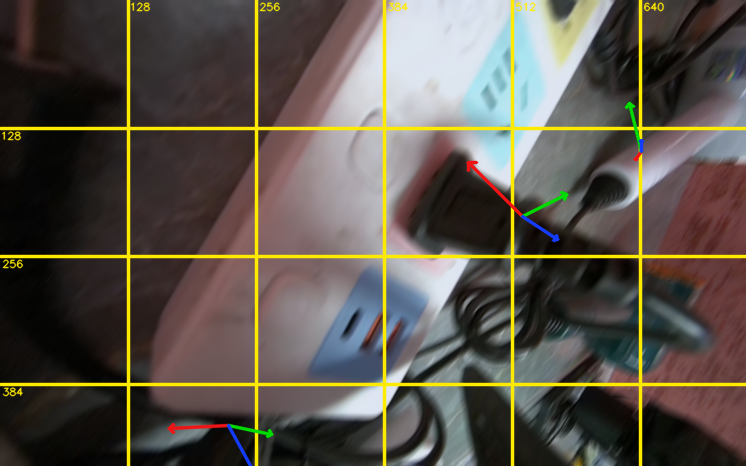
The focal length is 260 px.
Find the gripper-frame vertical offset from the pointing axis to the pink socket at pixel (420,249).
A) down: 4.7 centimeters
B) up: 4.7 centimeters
B
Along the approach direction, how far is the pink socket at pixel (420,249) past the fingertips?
0.8 centimeters
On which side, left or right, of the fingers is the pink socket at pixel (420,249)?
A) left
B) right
B
